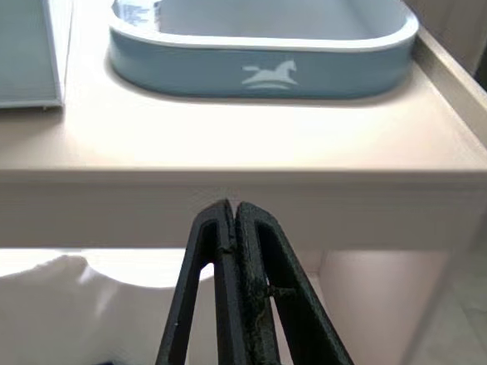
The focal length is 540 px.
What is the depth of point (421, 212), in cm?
49.5
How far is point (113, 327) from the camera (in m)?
0.74
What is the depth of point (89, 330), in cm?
73.8
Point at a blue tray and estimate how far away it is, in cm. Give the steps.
Position in the image: (266, 75)
Edge pixels: (109, 21), (418, 27)
Span in the image = sqrt((418 - 109)^2 + (27 - 21)^2) = 309 px
Physical span ≈ 31.6 cm
Distance = focal length * physical span / span in the image = 540 * 31.6 / 309 = 55.2 cm
